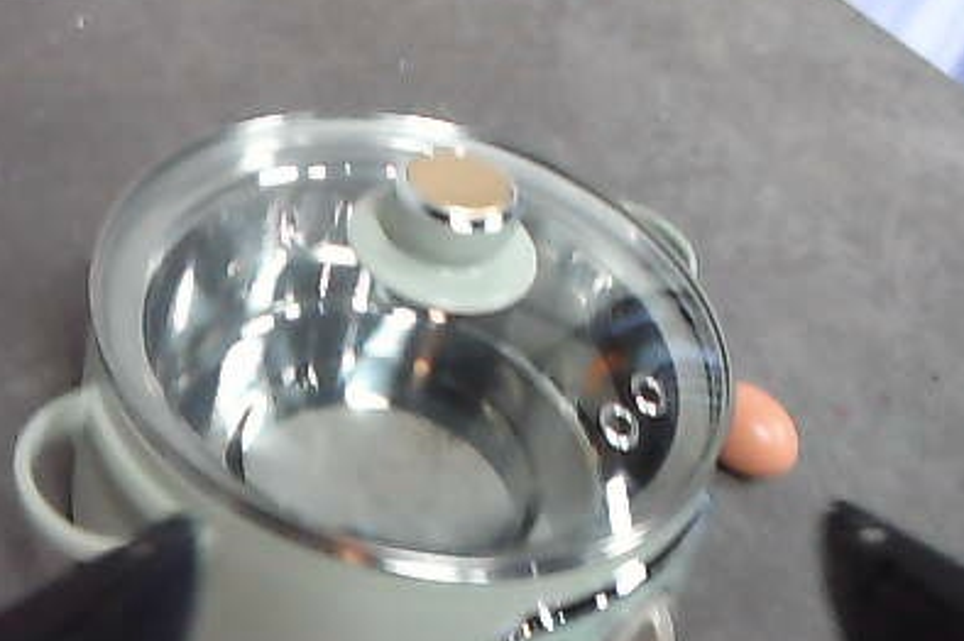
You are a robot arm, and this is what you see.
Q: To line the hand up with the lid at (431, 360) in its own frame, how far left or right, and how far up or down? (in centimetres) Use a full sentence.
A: Aligning the claw with the lid at (431, 360) in the gripper's own frame takes 3.9 cm to the left and 13.3 cm down.
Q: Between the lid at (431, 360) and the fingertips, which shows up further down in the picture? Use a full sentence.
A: In the picture, the fingertips appear further down.
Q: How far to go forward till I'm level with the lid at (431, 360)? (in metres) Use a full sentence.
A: The remaining forward travel before the fingers are even with the lid at (431, 360) is 0.376 m.
